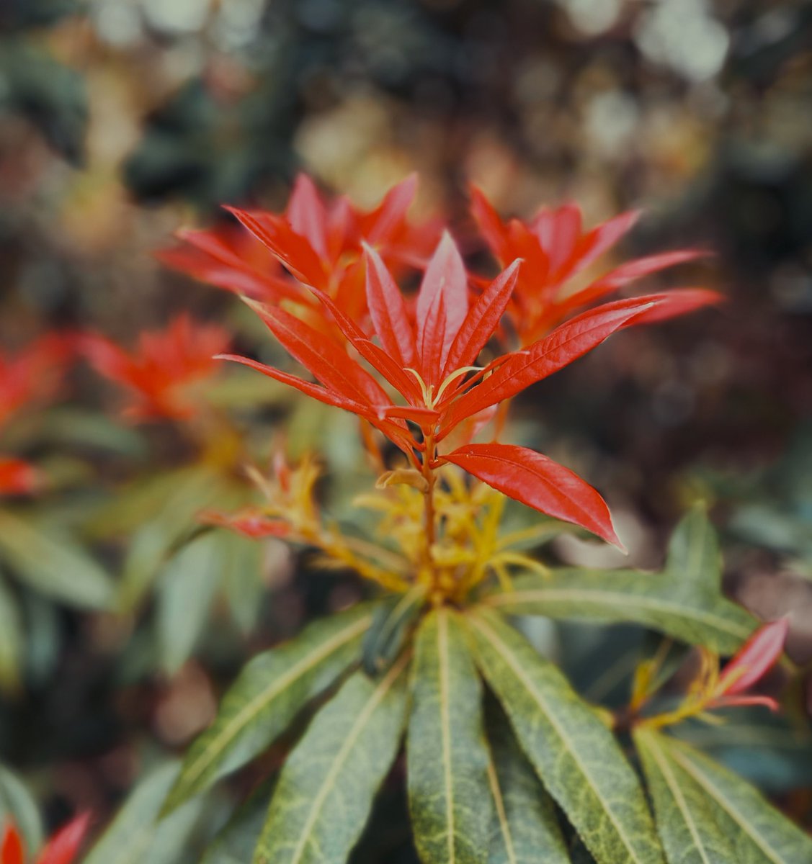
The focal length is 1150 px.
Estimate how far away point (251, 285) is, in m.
0.346
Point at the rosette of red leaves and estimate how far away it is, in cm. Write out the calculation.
Location: (439, 361)
Opposite edges: (234, 212), (608, 510)
Apparent size = sqrt((608 - 234)^2 + (510 - 212)^2) = 478 px
Actual size ≈ 12.1 cm
Distance = focal length * actual size / apparent size = 1150 * 12.1 / 478 = 29.1 cm
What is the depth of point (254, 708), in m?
0.346
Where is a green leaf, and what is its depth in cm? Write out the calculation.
Location: (631, 604)
Opposite edges: (488, 596), (756, 622)
Apparent size = sqrt((756 - 488)^2 + (622 - 596)^2) = 269 px
Actual size ≈ 8.4 cm
Distance = focal length * actual size / apparent size = 1150 * 8.4 / 269 = 35.9 cm
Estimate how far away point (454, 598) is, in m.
0.369
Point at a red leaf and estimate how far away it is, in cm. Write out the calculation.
Location: (548, 355)
Opposite edges: (439, 435), (666, 294)
Apparent size = sqrt((666 - 439)^2 + (435 - 294)^2) = 267 px
Actual size ≈ 6.5 cm
Distance = focal length * actual size / apparent size = 1150 * 6.5 / 267 = 28.0 cm
